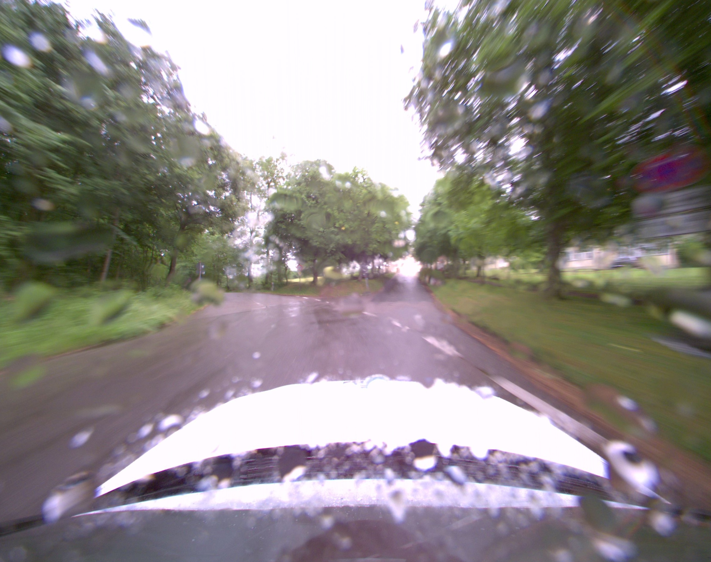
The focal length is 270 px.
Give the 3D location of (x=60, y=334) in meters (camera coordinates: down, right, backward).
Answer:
(1.34, -7.36, -6.53)

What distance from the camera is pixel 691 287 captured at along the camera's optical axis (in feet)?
37.7

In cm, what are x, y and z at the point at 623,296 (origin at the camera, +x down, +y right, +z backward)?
(68, 1078, -1090)

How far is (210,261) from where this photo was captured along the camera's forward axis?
2286 inches

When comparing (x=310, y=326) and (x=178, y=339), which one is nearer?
(x=178, y=339)

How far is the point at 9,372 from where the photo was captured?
16.9ft

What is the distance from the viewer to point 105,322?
7848mm

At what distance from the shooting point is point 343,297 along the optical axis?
76.3 ft

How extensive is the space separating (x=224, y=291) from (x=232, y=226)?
28243 millimetres

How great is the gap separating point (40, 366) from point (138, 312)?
163 inches

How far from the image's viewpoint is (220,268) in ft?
173

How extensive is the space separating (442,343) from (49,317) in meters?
11.0

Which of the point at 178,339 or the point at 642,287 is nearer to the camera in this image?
the point at 178,339

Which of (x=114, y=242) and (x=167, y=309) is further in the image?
(x=114, y=242)

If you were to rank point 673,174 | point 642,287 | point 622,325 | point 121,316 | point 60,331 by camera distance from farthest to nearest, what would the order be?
point 642,287
point 121,316
point 60,331
point 622,325
point 673,174

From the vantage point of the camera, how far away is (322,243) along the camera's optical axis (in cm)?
2482

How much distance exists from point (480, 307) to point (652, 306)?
14.9ft

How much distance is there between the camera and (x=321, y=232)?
81.7 ft

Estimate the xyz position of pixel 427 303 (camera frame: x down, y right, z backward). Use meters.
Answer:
(1.48, 4.26, -16.88)

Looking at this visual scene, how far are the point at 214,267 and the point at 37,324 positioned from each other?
49826mm

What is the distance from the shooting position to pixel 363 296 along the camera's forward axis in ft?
74.4

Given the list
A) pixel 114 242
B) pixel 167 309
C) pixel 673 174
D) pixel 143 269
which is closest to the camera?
pixel 673 174

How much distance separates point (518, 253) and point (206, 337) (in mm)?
23898
